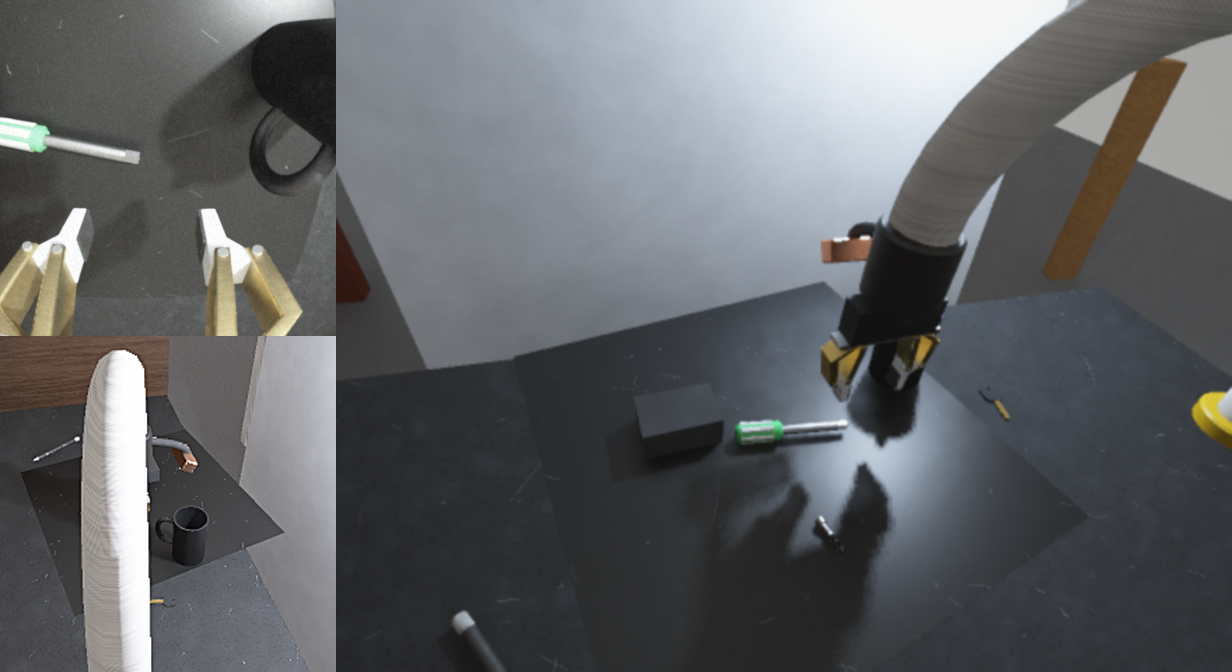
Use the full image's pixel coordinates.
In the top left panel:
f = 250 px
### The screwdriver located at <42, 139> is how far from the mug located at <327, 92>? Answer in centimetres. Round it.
17

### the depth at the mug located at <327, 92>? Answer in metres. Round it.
0.07

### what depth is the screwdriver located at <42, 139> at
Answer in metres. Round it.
0.16

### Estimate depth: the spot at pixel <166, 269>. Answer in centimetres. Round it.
24

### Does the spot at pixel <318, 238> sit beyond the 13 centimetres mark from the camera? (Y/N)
Y

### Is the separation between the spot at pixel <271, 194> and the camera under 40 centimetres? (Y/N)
Y

